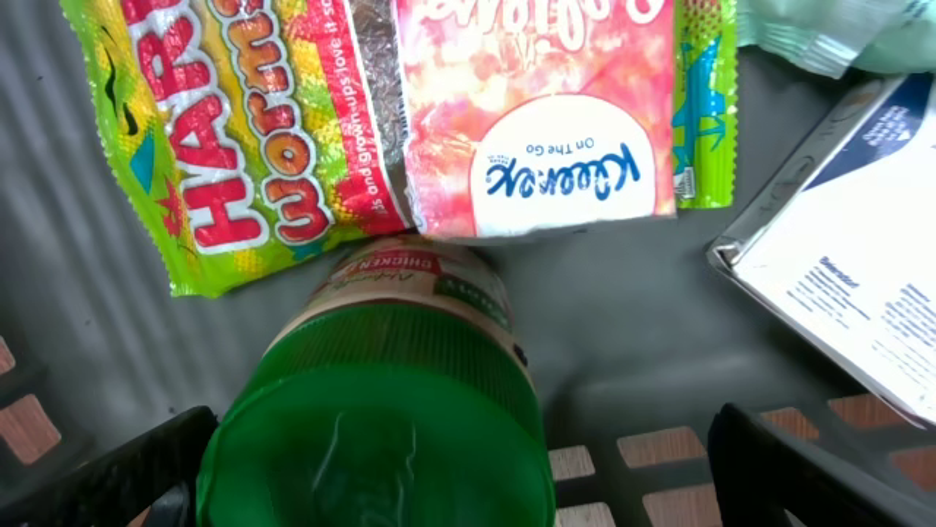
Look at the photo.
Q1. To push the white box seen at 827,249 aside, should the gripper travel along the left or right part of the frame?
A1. right

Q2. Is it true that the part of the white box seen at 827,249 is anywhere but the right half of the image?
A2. no

